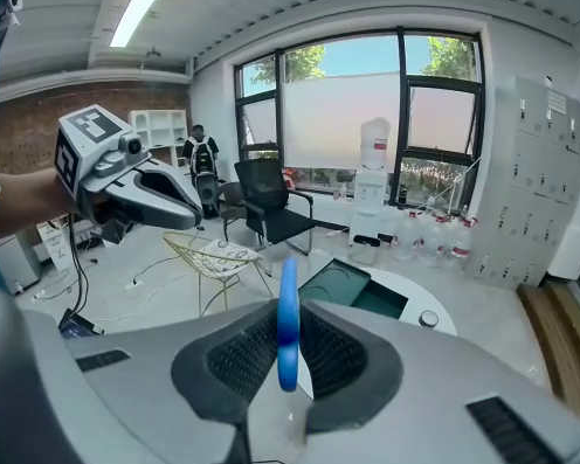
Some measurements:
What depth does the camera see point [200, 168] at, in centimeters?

It's 248.5 centimeters away.

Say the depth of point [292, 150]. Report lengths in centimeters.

Somewhere near 268.0 centimeters.

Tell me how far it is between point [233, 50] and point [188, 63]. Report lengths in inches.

Close to 45.5 inches.

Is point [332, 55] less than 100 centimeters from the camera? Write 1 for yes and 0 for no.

0

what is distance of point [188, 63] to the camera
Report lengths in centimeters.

Looks like 227.7 centimeters.

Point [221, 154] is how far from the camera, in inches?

About 118.6 inches from the camera.

